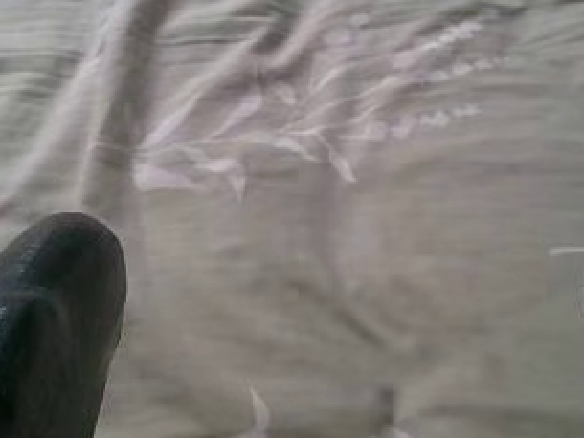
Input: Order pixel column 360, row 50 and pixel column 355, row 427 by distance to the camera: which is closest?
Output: pixel column 355, row 427
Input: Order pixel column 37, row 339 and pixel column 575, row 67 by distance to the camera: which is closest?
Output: pixel column 37, row 339
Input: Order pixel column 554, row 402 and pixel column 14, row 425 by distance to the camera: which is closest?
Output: pixel column 14, row 425
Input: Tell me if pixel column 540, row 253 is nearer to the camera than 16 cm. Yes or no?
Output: no
